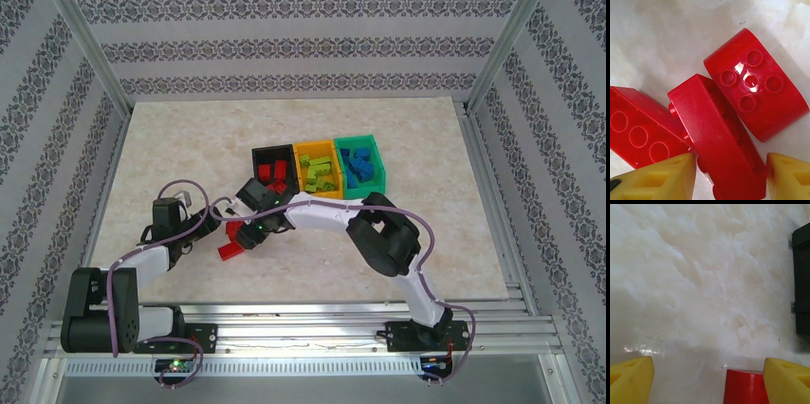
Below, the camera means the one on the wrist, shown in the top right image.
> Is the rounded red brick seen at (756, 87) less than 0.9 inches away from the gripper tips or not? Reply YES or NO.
NO
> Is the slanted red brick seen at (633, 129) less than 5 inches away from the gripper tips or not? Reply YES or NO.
YES
